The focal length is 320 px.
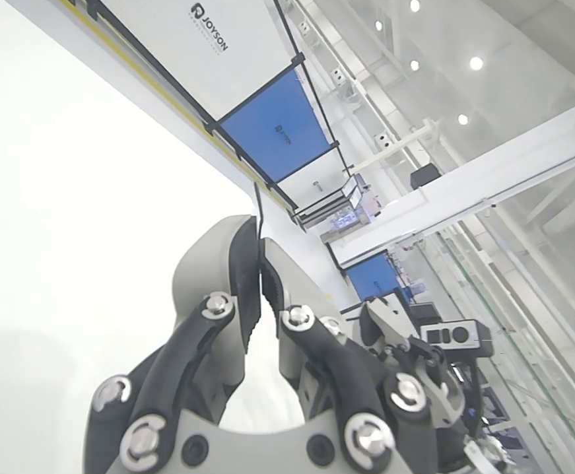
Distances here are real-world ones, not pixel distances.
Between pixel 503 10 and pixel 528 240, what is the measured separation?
279.3 centimetres

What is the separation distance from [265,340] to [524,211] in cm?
498.9

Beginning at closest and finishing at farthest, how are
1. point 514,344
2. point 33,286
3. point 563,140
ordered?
point 33,286
point 563,140
point 514,344

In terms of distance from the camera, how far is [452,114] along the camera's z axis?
449.9cm

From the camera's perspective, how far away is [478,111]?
4.03 m

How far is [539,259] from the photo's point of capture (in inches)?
166.51

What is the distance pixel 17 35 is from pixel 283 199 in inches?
147.77

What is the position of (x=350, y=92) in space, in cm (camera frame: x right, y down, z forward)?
(105.8, -248.6, 526.9)

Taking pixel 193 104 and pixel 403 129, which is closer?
pixel 193 104

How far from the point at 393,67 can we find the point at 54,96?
6.00m

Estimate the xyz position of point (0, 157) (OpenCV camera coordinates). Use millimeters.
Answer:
(-228, -63, 212)

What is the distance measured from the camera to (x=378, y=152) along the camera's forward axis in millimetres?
5031

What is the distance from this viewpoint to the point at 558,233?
3.97 metres

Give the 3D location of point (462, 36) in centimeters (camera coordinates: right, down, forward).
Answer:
(199.8, -231.3, 363.7)

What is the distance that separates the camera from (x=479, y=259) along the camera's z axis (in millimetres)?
4911

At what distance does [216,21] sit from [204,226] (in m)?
2.02

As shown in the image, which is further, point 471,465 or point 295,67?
point 295,67

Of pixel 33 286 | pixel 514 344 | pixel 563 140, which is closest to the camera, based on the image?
pixel 33 286

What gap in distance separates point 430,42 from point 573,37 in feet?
6.04

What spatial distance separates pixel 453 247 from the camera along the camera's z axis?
16.891ft

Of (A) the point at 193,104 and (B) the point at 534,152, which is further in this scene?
(B) the point at 534,152

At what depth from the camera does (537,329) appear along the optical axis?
4528 mm

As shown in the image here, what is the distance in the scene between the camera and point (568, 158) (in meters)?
2.71
